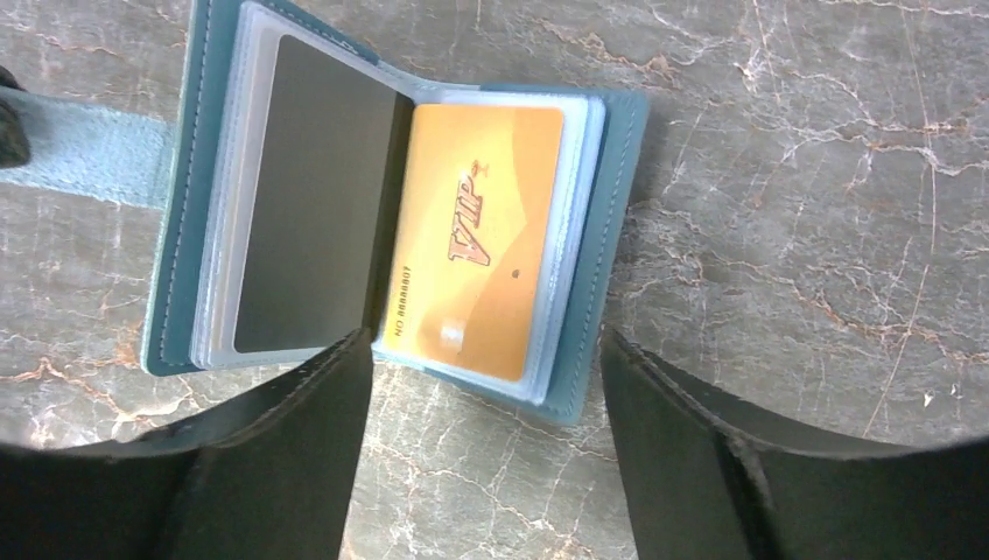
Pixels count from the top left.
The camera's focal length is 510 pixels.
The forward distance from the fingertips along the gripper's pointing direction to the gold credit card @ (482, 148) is 0.051 m.
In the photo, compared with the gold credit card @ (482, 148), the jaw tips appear lower.
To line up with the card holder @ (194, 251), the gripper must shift left.
